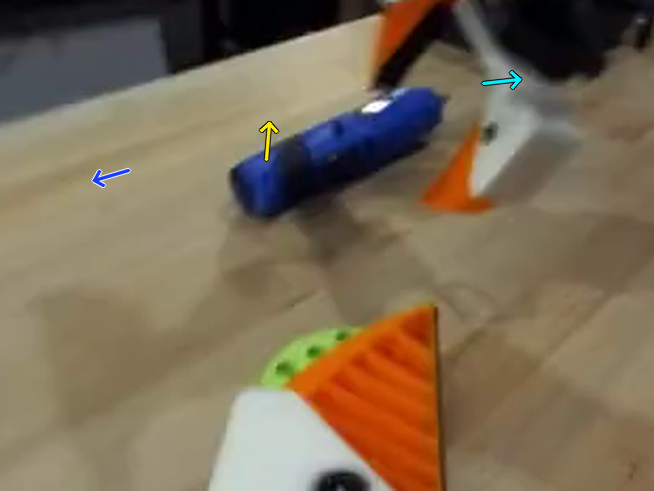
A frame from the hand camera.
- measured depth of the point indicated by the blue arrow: 575 millimeters.
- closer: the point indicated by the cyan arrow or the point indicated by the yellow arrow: The point indicated by the cyan arrow.
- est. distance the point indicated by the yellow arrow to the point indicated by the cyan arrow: 313 millimeters.
